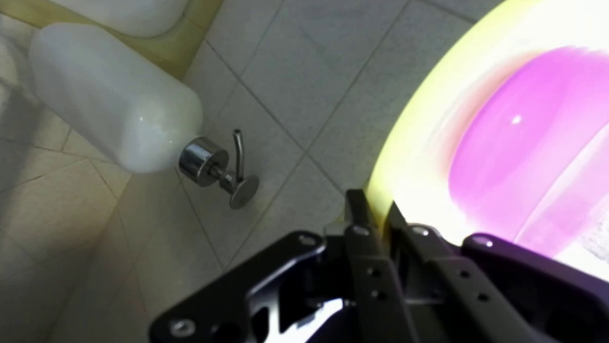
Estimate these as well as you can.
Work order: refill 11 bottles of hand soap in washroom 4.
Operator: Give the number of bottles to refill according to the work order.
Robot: The work order calls for 11 bottles to be refilled.
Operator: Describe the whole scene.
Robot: A white soap dispenser with a metal pump appears on the left against grey and beige tiles, with part of another white object on a yellowish surface at the top left. On the right is a brightly lit, yellow-rimmed object with a glossy pink and purple area inside. Black gripper parts reach in from the bottom and meet its rim.
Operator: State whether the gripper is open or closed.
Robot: The gripper appears closed on the rim of the yellow-edged object.
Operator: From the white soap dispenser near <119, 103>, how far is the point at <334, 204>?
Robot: approx. 6.1 inches
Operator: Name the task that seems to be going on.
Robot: Gripping a yellow-rimmed object
